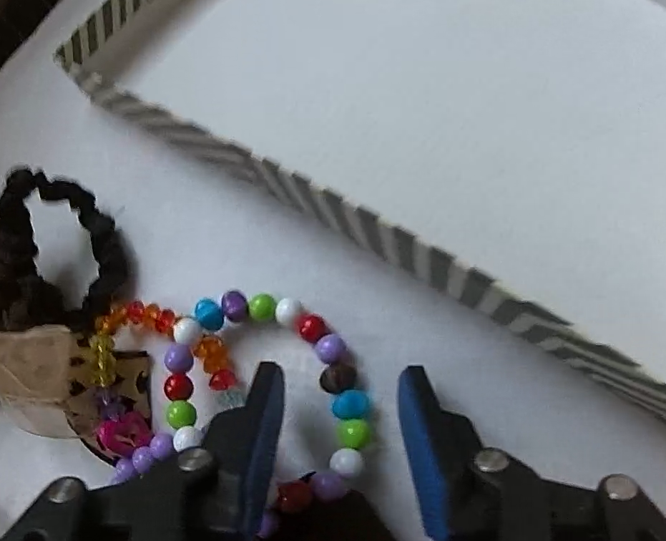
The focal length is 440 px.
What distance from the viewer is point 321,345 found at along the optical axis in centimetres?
13.5

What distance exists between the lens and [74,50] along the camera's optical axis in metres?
0.183

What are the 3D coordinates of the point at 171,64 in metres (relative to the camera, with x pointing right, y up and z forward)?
(-0.085, 0.108, 0.201)

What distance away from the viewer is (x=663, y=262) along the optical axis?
12.8cm

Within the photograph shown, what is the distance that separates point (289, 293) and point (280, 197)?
34 millimetres

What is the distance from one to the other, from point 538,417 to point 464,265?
0.061m

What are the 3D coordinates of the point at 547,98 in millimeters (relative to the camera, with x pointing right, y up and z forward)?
(90, 72, 158)

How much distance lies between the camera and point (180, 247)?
0.164 meters

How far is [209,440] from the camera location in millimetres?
89

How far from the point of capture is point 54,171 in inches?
7.68

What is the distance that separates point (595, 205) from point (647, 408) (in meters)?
0.075

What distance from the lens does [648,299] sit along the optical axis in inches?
4.93

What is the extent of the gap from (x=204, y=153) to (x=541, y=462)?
164mm

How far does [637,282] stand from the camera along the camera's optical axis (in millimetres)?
128

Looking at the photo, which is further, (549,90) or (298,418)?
(549,90)

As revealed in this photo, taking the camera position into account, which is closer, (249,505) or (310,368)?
(249,505)

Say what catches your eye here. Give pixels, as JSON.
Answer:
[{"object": "multicoloured bead bracelet", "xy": [330, 350]}]

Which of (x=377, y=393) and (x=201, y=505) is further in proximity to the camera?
(x=377, y=393)
